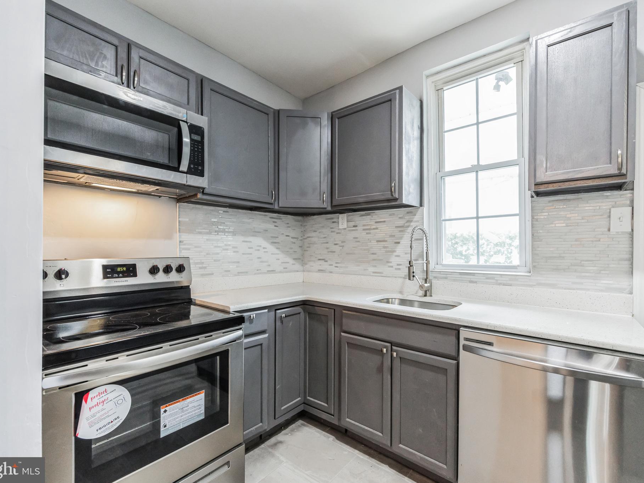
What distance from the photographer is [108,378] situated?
123 centimetres

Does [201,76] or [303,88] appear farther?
[303,88]

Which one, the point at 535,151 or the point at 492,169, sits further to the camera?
the point at 492,169

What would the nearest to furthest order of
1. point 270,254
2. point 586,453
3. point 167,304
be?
point 586,453 → point 167,304 → point 270,254

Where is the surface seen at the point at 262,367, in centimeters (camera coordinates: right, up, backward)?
(-36, -77, -195)

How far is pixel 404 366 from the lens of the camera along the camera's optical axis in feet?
5.74

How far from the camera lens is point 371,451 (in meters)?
1.95

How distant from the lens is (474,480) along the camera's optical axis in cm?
149

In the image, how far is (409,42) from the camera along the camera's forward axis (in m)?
2.34

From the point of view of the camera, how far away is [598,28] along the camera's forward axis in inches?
56.7

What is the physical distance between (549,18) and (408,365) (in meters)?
2.15

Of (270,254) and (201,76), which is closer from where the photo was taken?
(201,76)

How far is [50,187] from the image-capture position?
1700mm

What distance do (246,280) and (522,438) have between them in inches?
78.9

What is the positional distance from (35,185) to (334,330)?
1.79 metres

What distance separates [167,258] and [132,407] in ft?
2.97

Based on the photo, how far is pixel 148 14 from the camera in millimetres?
2071

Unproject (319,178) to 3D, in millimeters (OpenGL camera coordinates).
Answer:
(-16, 492, -2509)

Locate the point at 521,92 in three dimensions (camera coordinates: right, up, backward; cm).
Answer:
(126, 94, -200)

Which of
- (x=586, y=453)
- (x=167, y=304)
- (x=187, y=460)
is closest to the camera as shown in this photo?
(x=586, y=453)

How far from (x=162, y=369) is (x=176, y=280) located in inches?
28.5

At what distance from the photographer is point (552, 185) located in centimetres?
157

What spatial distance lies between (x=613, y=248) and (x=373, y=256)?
146 centimetres
